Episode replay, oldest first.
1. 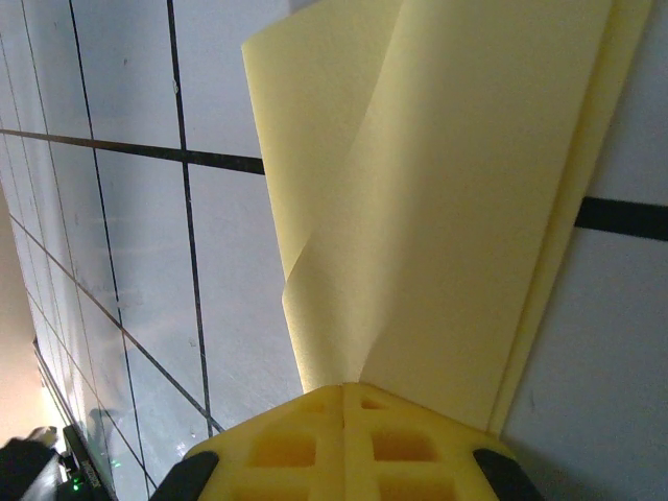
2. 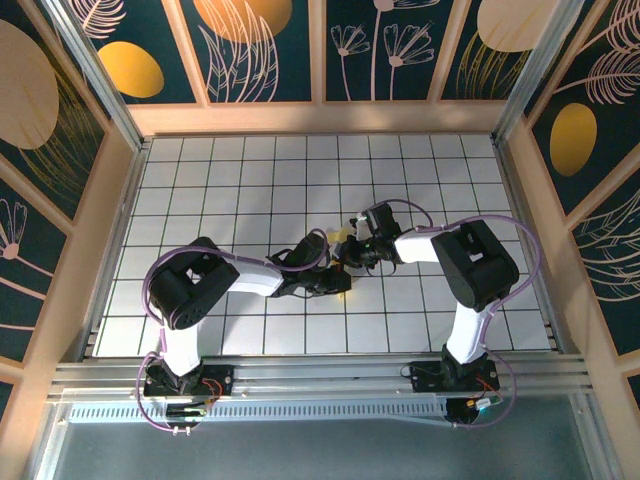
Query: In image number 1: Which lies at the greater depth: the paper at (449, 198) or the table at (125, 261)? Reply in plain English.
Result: The table is deeper.
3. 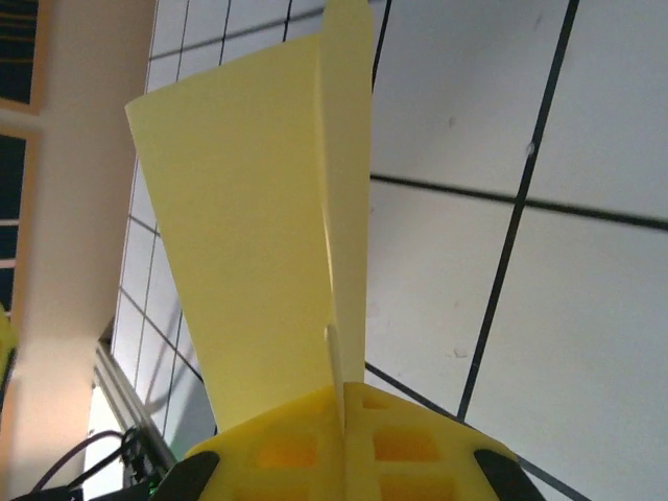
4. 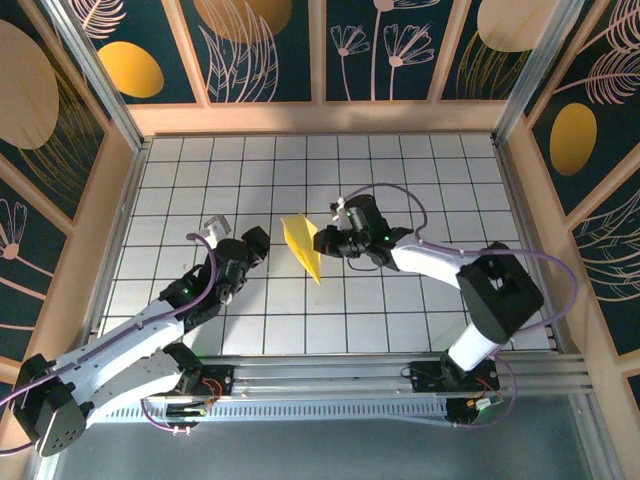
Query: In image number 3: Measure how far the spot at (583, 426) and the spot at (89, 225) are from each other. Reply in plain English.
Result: I'd say 617 millimeters.
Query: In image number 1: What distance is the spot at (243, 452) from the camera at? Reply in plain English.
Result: The depth is 64 millimeters.
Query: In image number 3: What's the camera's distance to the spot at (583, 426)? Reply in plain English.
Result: 147 millimeters.
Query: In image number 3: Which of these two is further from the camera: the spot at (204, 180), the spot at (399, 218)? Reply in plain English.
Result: The spot at (399, 218) is deeper.
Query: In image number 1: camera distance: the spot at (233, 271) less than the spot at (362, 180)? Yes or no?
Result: No.
